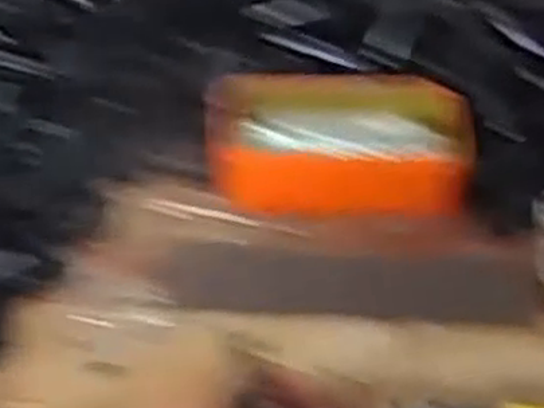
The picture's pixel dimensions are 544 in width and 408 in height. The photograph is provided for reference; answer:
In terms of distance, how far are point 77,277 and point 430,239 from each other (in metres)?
0.208

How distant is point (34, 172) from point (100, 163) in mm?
51

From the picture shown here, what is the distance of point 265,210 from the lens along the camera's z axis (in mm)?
621

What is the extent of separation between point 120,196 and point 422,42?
22.3cm

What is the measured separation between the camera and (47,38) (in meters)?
0.689

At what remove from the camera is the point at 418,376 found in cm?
55.1

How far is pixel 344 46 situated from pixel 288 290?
0.183 m

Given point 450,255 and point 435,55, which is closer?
point 450,255

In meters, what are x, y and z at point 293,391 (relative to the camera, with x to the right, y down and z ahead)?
(0.009, 0.078, 0.417)

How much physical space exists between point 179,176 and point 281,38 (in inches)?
4.82

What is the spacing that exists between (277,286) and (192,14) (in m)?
0.219

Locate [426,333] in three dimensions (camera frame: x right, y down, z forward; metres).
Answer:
(0.089, 0.075, 0.578)

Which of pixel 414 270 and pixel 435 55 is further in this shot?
pixel 435 55

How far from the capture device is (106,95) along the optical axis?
2.219 feet

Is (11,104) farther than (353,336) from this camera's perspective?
Yes

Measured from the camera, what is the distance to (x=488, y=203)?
0.618 meters

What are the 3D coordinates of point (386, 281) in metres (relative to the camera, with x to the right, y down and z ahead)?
(0.067, 0.046, 0.593)

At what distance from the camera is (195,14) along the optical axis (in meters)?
0.711

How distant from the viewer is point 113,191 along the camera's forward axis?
0.646 m

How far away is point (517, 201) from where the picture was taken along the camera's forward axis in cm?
60.8

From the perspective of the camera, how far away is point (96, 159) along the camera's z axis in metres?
0.653
